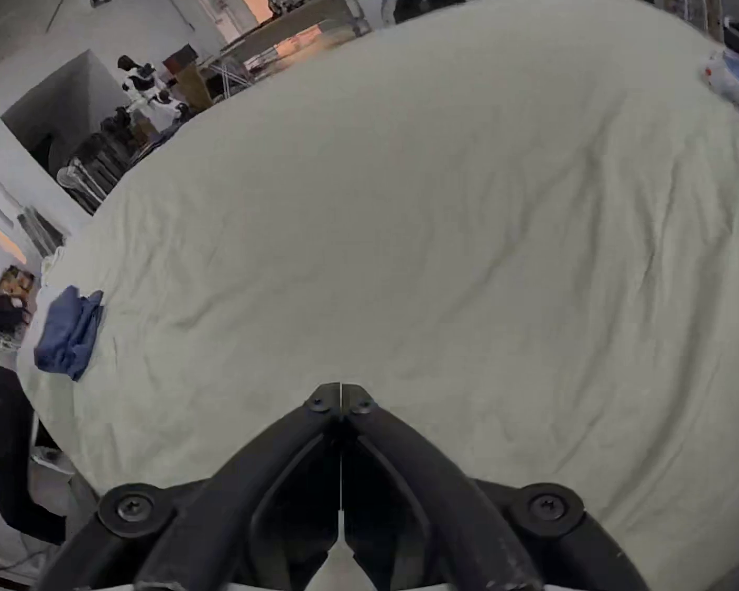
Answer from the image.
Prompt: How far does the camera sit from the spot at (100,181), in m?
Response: 3.137 m

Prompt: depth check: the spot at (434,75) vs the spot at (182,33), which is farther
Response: the spot at (182,33)

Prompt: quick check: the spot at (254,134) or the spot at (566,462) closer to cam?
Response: the spot at (566,462)

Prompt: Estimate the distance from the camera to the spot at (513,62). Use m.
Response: 0.304 m

